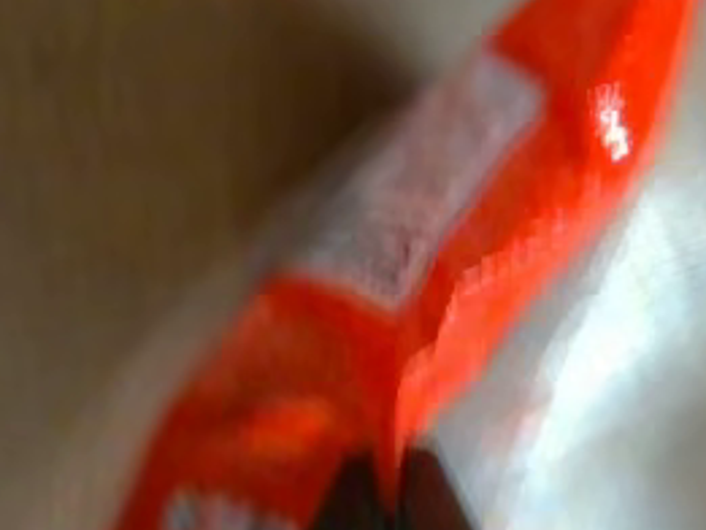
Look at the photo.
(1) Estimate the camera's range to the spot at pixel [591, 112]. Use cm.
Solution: Maybe 12.0 cm.
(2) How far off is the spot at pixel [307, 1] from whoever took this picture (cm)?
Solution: That's 16.7 cm.
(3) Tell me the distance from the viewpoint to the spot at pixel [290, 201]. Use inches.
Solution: About 7.1 in from the camera.
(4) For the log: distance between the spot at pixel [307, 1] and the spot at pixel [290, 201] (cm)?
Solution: Just about 4.1 cm.
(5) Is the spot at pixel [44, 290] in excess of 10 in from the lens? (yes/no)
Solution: No.
